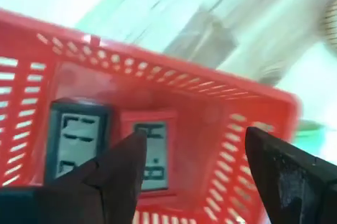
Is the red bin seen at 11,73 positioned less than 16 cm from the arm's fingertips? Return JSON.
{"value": true}
